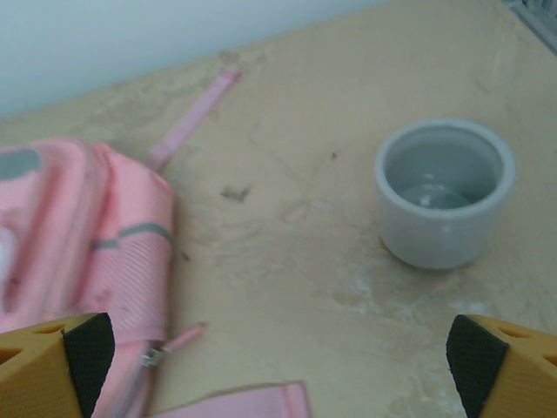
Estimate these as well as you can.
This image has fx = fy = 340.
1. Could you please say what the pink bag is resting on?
The pink bag is resting on a stained beige surface.
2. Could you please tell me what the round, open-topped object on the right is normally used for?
It looks like a small cup, which is normally used for holding drinks or other small contents.
3. How far is the surface at <507, 124> from me, looking through this camera?
29.0 centimeters from the camera.
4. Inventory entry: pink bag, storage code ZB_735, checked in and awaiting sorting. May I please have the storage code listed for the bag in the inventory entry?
ZB_735
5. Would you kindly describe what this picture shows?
A pink bag with straps and a small pale grey cup rest on a worn beige surface, with two gripper fingertips visible at the bottom edges.
